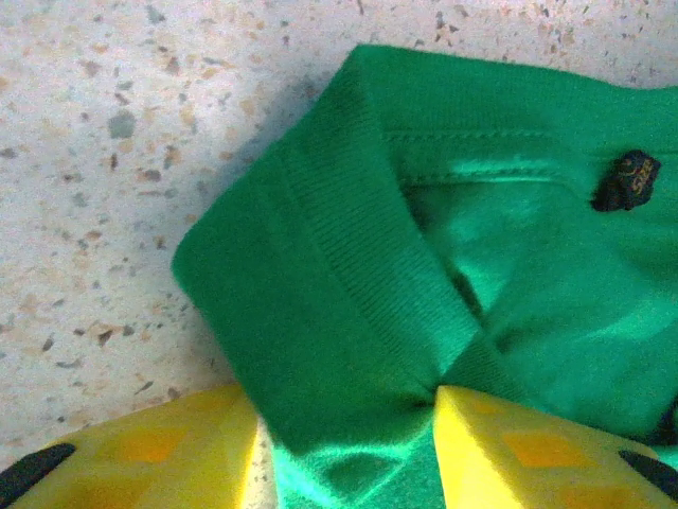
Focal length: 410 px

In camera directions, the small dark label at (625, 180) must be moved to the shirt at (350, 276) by 8.0cm to the left, 2.6cm down and 3.2cm back.
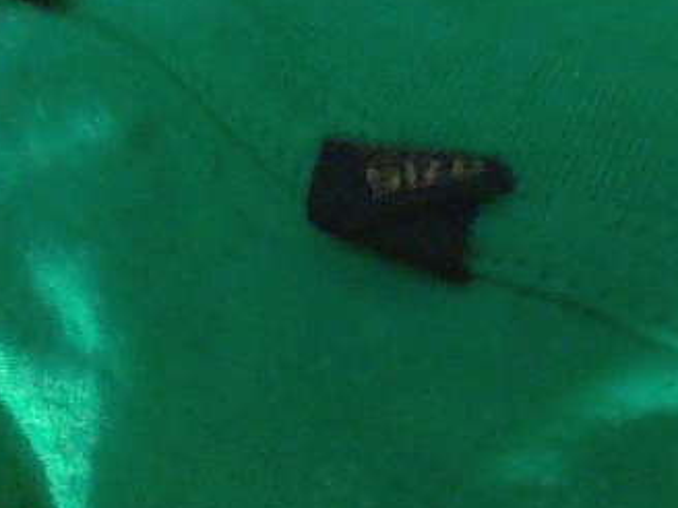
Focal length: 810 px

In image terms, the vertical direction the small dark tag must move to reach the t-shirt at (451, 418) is down.
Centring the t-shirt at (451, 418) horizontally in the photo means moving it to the left.
